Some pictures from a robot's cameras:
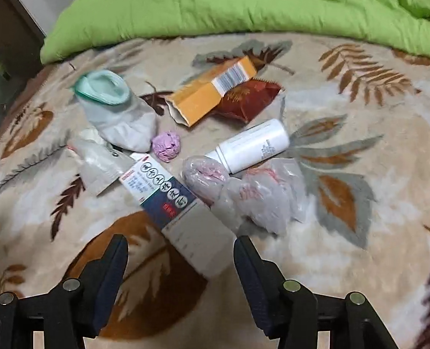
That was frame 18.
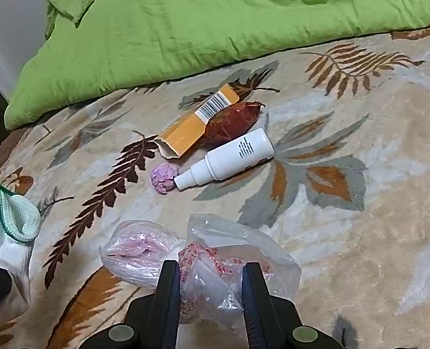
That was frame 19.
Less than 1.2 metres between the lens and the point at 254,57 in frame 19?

yes

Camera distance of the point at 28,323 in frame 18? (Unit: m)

Its depth is about 0.05 metres.

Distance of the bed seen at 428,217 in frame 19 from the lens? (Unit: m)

0.19 metres or so.

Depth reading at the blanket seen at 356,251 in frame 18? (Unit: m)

About 0.14 metres.

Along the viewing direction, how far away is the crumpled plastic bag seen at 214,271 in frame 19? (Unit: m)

The crumpled plastic bag seen at 214,271 in frame 19 sits about 0.12 metres away.

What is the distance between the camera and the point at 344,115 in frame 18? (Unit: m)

The camera is 0.21 metres from the point at 344,115 in frame 18.

